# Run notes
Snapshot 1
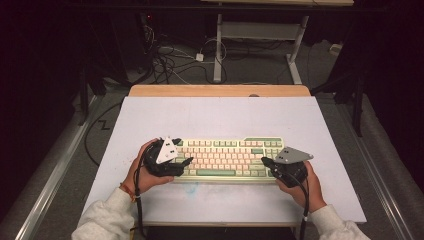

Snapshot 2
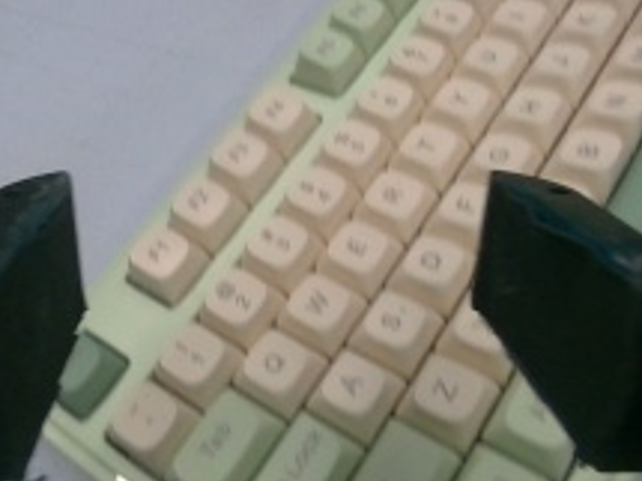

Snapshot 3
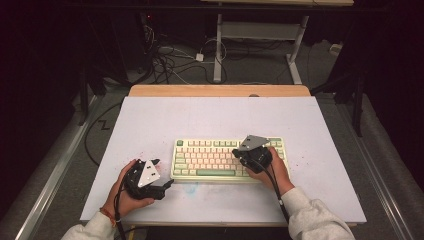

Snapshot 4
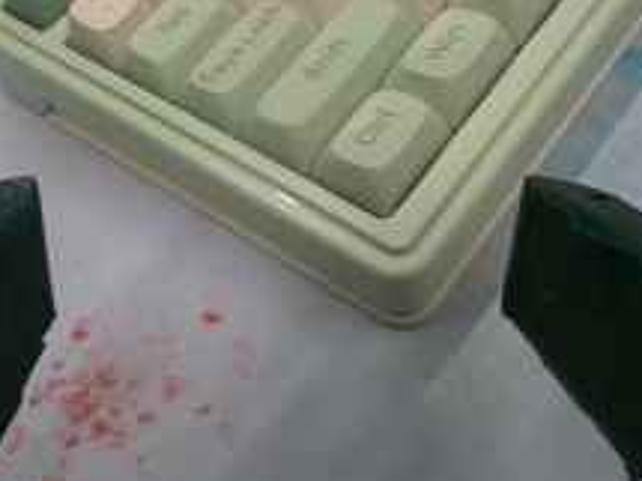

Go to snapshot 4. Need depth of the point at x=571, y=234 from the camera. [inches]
Approximately 3.6 inches.

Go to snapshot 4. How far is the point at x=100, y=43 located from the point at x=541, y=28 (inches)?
About 3.8 inches.

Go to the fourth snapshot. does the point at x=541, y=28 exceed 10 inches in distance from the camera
no

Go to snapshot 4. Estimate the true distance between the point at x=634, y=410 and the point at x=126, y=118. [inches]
I'd say 4.4 inches.

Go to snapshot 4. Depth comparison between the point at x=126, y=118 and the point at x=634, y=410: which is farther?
It would be the point at x=126, y=118.

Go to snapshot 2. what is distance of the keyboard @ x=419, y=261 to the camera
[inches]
It's roughly 6.6 inches from the lens.

